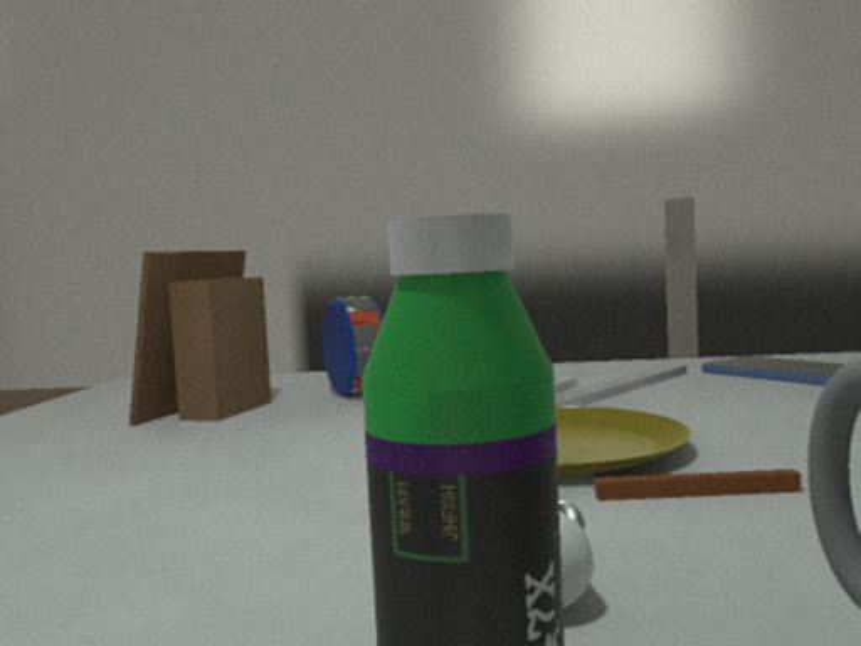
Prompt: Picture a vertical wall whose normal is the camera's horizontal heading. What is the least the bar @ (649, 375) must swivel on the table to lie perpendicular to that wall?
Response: approximately 43 degrees

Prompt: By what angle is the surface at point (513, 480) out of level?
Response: approximately 90 degrees

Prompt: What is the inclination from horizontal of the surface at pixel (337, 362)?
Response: approximately 90 degrees

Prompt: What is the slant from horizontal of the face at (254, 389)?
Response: approximately 90 degrees

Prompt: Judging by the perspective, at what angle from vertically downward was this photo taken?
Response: approximately 85 degrees

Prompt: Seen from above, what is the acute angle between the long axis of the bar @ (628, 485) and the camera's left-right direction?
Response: approximately 1 degree

